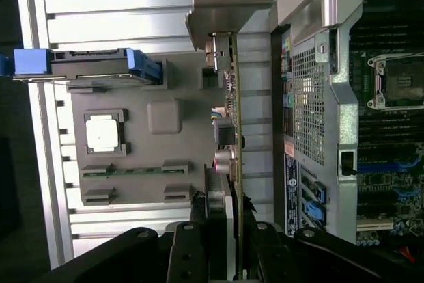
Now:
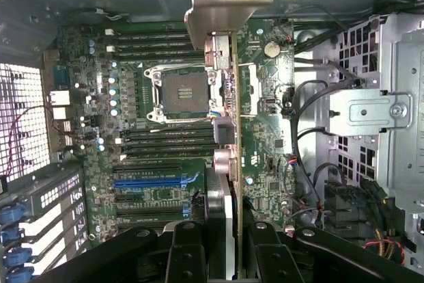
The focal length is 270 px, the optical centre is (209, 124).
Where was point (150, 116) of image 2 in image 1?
[370, 103]
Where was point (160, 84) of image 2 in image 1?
[382, 73]
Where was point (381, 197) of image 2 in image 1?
out of view
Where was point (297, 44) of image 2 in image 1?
out of view
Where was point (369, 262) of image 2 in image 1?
on the gripper
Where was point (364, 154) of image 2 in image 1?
out of view
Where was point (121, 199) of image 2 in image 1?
hidden
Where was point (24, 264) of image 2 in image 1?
hidden
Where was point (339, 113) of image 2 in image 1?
out of view
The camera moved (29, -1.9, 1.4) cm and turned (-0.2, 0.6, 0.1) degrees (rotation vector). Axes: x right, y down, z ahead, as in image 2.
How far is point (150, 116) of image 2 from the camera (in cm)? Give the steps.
Same point in image 1: (370, 103)
Lens distortion: small
Corrected for the turn = (370, 103) rotated by (0.2, -0.6, -0.1) degrees = (366, 102)
Disparity in x = 366 − 150 = 216 px
Pixels from centre = 366 − 209 = 157 px
Depth = (focal length × move right − pixels from centre × move ahead) / disparity = (270 × 29 − 157 × 1.4) / 216 = (7830 − 219.8) / 216 = 7610.2 / 216 = 35.2 cm
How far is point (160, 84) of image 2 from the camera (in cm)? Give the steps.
Same point in image 1: (382, 73)
Lens distortion: small
Corrected for the turn = (382, 73) rotated by (0.2, -0.6, -0.1) degrees = (378, 72)
Disparity in x = 378 − 160 = 218 px
Pixels from centre = 378 − 209 = 169 px
Depth = (focal length × move right − pixels from centre × move ahead) / disparity = (270 × 29 − 169 × 1.4) / 218 = (7830 − 236.6) / 218 = 7593.4 / 218 = 34.8 cm
